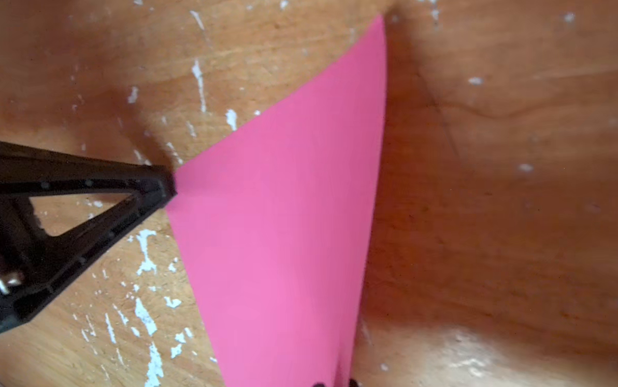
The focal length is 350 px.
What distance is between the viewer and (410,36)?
108mm

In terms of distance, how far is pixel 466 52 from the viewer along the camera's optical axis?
0.327 ft

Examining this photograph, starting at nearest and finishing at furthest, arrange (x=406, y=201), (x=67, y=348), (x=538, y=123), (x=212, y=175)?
(x=538, y=123), (x=406, y=201), (x=212, y=175), (x=67, y=348)

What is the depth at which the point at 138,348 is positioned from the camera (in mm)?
232

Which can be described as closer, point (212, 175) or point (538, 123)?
point (538, 123)

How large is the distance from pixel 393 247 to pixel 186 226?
0.368 feet

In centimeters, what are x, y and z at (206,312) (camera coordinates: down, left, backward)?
(5.8, 5.3, -18.4)

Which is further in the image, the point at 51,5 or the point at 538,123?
the point at 51,5

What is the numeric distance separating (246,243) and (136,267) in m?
0.097

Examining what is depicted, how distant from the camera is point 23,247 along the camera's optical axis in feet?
0.509

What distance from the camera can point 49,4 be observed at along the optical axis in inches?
8.95

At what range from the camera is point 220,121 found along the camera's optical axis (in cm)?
15.9

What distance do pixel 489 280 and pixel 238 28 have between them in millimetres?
129

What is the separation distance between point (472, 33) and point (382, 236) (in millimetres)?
65

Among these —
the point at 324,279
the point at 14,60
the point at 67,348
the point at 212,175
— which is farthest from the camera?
the point at 67,348

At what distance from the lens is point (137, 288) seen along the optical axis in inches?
8.71

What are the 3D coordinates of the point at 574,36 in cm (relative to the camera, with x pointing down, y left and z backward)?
(-3.7, -6.8, -8.5)

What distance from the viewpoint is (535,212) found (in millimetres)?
95

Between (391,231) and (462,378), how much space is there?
5.2 centimetres

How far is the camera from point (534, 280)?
0.097 metres

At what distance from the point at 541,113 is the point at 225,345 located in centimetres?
16.6

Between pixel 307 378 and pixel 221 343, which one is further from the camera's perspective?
pixel 221 343

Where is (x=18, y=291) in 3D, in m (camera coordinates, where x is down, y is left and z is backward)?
(0.038, 0.118, -0.150)
